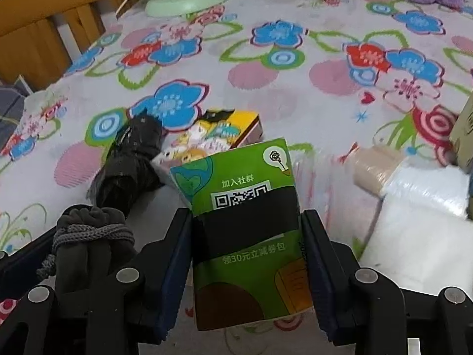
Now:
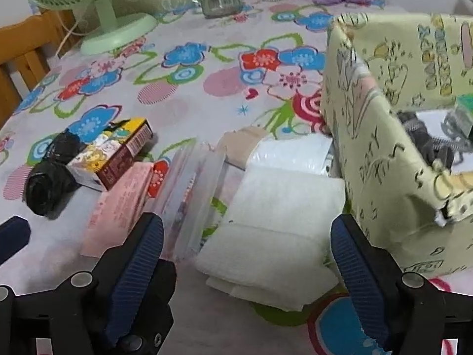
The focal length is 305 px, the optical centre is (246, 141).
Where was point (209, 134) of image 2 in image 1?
[328, 142]
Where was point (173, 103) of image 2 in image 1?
[276, 93]
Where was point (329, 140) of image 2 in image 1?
[467, 178]
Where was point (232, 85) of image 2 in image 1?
[342, 83]
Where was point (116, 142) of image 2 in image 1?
[224, 142]
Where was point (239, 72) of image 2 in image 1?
[348, 67]
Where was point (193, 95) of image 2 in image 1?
[299, 87]
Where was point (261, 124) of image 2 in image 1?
[383, 138]
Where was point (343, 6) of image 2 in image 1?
[436, 8]
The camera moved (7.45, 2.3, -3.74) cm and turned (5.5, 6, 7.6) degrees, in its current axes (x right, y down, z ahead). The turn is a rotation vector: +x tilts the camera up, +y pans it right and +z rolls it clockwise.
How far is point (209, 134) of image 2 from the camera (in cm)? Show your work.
Same point in image 1: (328, 142)
Lens distortion: small
Without the rotation = (328, 142) rotated by (-5.5, -6, -7.6) degrees = (296, 162)
Shift in x = 296 - 209 = 87 px
Pixels from centre = 296 - 246 = 50 px
Depth = (focal length * move right - pixels from centre * move ahead) / shift = (305 * 7.45 - 50 * (-3.74)) / 87 = (2272.25 - (-187)) / 87 = 2459.25 / 87 = 28.3 cm
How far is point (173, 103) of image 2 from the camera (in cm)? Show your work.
Same point in image 1: (276, 93)
Lens distortion: small
Without the rotation = (276, 93) rotated by (-5.5, -6, -7.6) degrees = (239, 121)
Shift in x = 239 - 173 = 66 px
Pixels from centre = 239 - 246 = -7 px
Depth = (focal length * move right - pixels from centre * move ahead) / shift = (305 * 7.45 - (-7) * (-3.74)) / 66 = (2272.25 - 26.18) / 66 = 2246.07 / 66 = 34.0 cm
